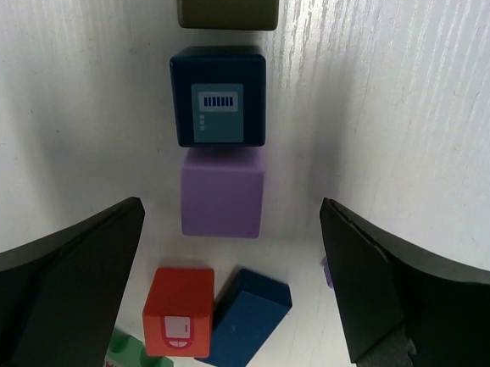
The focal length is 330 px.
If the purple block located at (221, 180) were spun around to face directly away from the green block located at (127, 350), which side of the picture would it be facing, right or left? Right.
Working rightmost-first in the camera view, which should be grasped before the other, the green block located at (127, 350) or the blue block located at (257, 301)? The blue block.
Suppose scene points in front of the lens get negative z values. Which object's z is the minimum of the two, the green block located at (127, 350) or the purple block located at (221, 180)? The green block.
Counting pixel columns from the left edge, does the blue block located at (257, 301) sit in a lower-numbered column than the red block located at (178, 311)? No.
